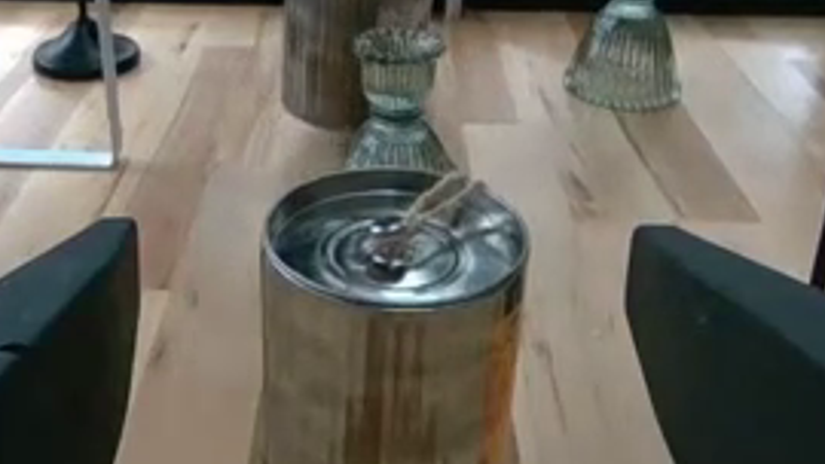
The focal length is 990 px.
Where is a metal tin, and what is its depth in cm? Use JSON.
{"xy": [389, 303], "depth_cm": 25.4}
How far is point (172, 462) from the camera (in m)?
0.312
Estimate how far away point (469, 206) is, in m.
0.285
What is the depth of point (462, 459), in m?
0.279
